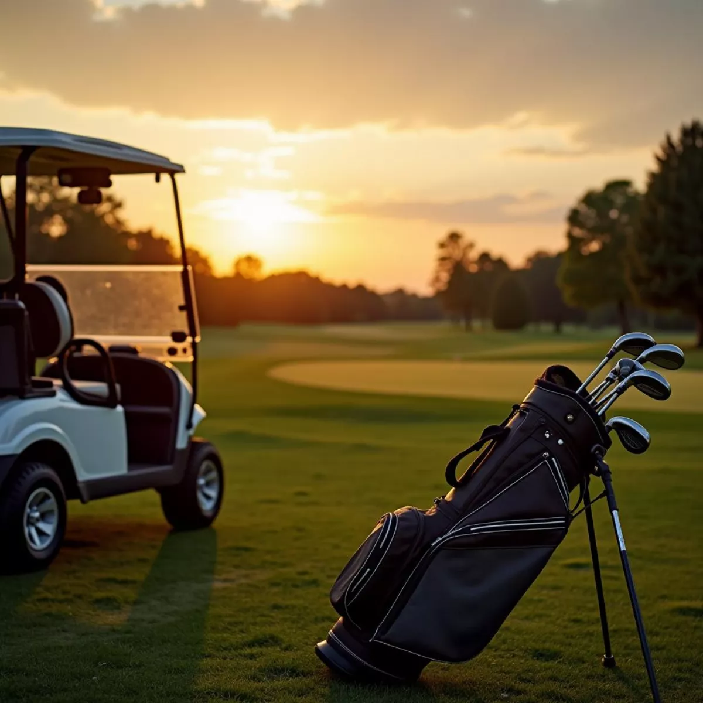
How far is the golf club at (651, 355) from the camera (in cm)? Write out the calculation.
Endpoints: (591, 396), (683, 353)
True size ≈ 36.8 cm
Size in pixels = √((683 − 591)² + (396 − 353)²) = 102 px
Focal length ≈ 1130 px
Distance = focal length × true size / size in pixels = 1130 × 36.8 / 102 = 407.7 cm
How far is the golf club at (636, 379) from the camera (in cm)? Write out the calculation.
Endpoints: (595, 407), (671, 389)
True size ≈ 28.0 cm
Size in pixels = √((671 − 595)² + (407 − 389)²) = 78 px
Distance = focal length × true size / size in pixels = 1130 × 28.0 / 78 = 405.6 cm
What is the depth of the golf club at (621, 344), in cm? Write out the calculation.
Endpoints: (576, 391), (654, 340)
True size ≈ 34.6 cm
Size in pixels = √((654 − 576)² + (391 − 340)²) = 93 px
Distance = focal length × true size / size in pixels = 1130 × 34.6 / 93 = 420.4 cm
